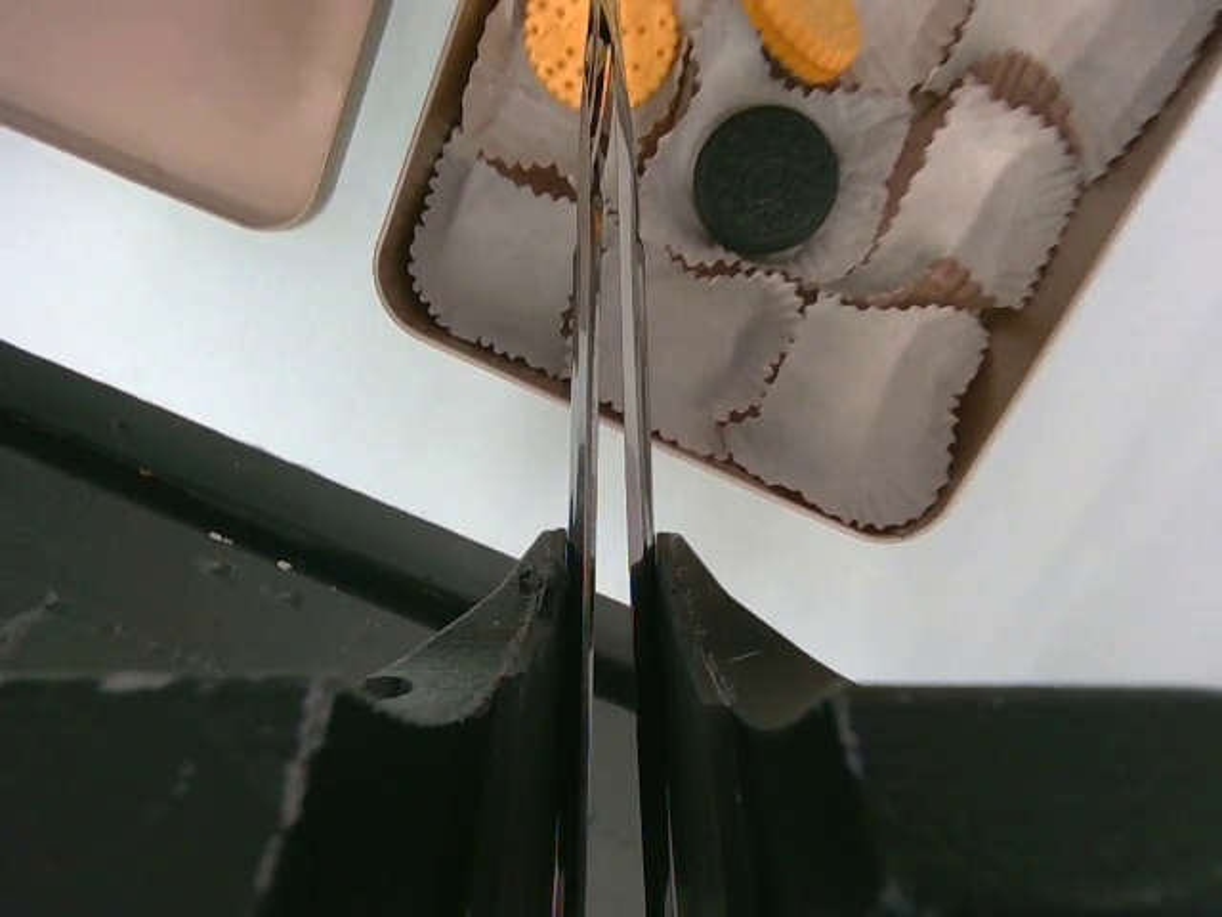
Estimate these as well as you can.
**Question:** Measuring distance in pixels from the image's bottom edge, which of the orange cookie near (x=652, y=42) or the black cookie near (x=766, y=180) is closer?
**Answer:** the black cookie

**Question:** Printing this photo line by line beginning at the top, would the orange cookie near (x=652, y=42) start printing earlier than the black cookie near (x=766, y=180)?
**Answer:** yes

